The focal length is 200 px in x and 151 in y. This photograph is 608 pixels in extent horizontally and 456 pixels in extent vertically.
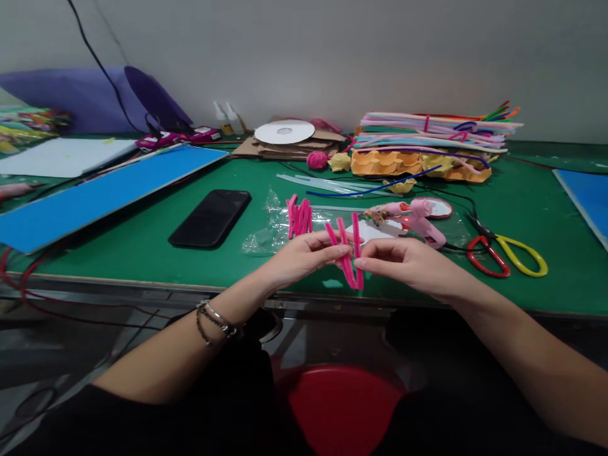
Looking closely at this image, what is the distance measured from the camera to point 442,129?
0.401 meters

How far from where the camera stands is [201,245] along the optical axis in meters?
0.330

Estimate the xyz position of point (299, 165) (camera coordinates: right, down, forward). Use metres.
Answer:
(-0.007, -0.202, 0.493)

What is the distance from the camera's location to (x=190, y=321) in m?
0.204

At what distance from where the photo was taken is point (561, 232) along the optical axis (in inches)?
11.81

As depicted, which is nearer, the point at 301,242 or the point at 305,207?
the point at 301,242

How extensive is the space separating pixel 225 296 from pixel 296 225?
16.9cm

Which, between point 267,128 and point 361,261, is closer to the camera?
point 361,261

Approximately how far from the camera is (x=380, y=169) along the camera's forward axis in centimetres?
42.9

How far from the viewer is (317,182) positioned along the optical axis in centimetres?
42.8

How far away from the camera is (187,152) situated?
0.535 meters

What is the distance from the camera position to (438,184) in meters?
0.409

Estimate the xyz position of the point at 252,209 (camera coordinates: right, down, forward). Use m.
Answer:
(-0.093, -0.046, 0.386)

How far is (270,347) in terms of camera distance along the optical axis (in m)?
0.841

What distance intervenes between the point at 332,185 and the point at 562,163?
23.93 inches

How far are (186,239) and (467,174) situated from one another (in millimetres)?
563

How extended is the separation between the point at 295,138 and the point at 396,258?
44.4cm

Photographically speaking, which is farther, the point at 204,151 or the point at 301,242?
the point at 204,151

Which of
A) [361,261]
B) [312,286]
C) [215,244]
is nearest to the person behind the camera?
[361,261]

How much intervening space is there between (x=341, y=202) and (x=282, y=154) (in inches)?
9.50

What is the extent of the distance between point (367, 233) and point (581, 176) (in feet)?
1.863

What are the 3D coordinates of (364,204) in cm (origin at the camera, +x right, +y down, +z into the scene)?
(12.1, -6.3, 38.4)

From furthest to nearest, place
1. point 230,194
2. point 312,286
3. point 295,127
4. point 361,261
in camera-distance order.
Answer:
point 295,127 > point 230,194 > point 312,286 > point 361,261
